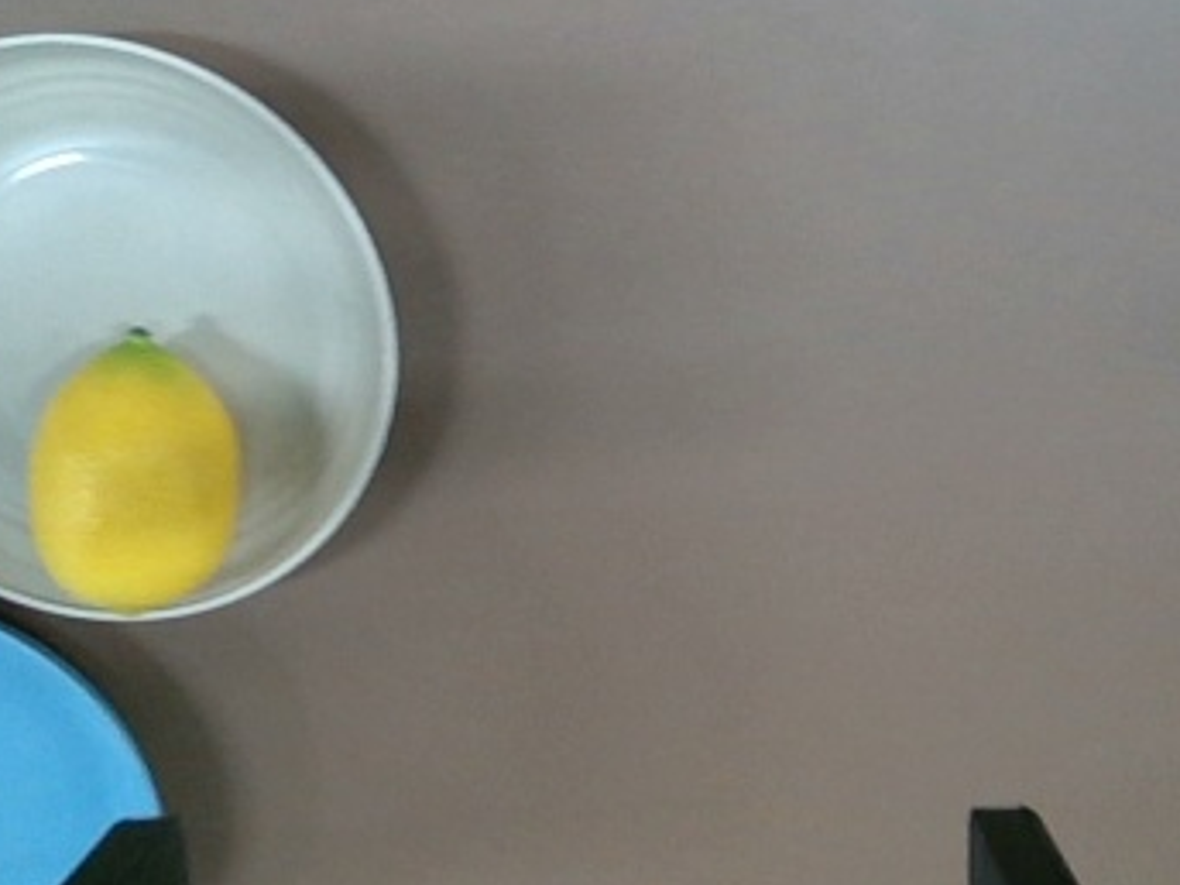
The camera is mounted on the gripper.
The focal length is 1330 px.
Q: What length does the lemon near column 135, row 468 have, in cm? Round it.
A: 9 centimeters
